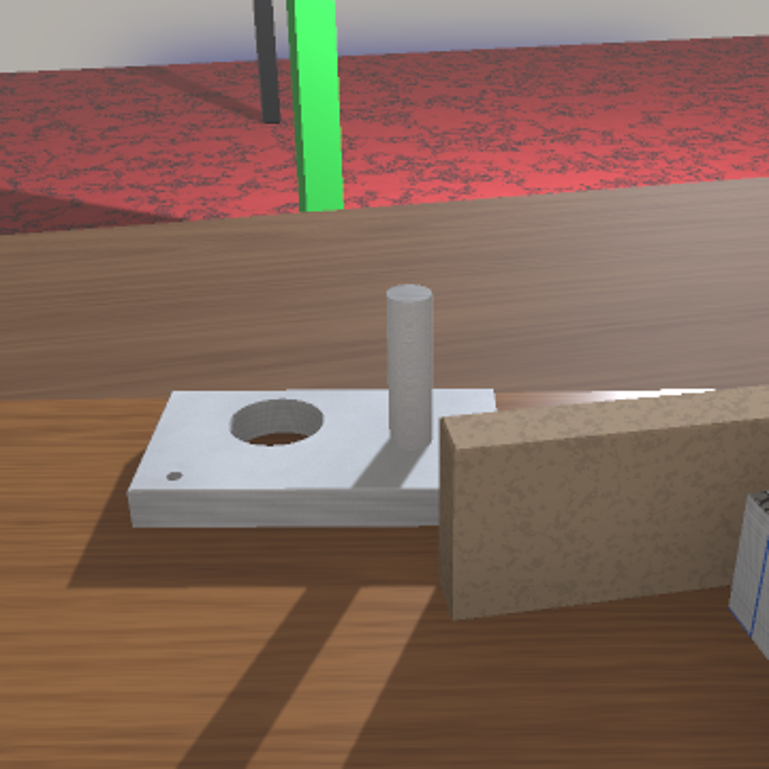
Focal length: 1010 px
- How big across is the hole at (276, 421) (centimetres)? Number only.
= 3
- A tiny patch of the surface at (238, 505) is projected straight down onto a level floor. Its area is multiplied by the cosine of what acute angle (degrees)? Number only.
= 90
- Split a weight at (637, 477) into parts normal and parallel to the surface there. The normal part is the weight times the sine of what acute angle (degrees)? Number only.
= 0
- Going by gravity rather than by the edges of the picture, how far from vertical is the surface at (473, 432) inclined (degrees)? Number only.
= 90
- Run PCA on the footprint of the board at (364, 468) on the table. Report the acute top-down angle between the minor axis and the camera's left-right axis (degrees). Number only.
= 88
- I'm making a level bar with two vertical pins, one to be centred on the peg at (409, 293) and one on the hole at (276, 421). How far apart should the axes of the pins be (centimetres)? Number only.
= 5
